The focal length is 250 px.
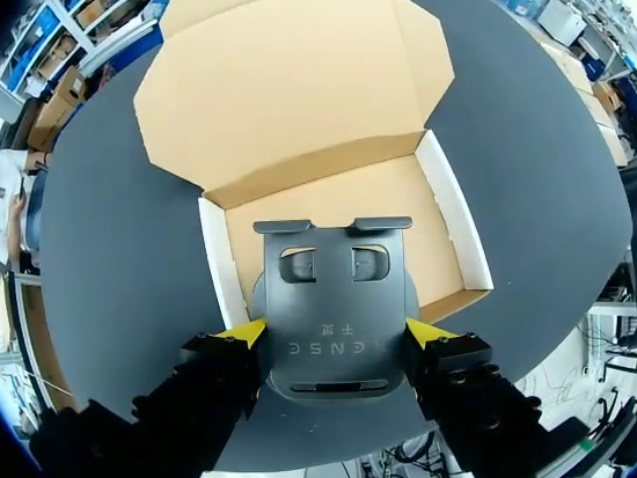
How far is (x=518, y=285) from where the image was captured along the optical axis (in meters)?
0.181

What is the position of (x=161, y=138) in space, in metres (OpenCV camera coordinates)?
(-0.125, -0.077, 0.152)

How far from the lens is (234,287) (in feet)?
0.630

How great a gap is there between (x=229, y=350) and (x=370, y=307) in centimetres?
5.7

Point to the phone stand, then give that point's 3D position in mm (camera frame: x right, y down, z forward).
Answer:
(335, 296), at (7, 23, 97)

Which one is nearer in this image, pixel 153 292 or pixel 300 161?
pixel 300 161

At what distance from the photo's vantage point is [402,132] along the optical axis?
17.5 centimetres

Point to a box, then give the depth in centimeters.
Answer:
(313, 100), 15.7 centimeters

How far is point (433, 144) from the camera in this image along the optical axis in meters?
0.168

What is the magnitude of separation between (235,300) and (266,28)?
0.213m

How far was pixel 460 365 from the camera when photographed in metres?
0.060

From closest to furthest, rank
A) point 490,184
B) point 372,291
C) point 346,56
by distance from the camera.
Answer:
point 372,291, point 346,56, point 490,184

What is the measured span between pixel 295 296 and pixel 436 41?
21.6 cm

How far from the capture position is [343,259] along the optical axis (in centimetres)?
9.8

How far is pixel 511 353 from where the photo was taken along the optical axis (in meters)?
0.171

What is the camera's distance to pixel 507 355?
17.1cm

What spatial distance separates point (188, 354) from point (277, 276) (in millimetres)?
49

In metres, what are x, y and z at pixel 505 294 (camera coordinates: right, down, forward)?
(0.179, 0.056, 0.181)

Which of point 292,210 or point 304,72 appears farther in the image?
point 292,210
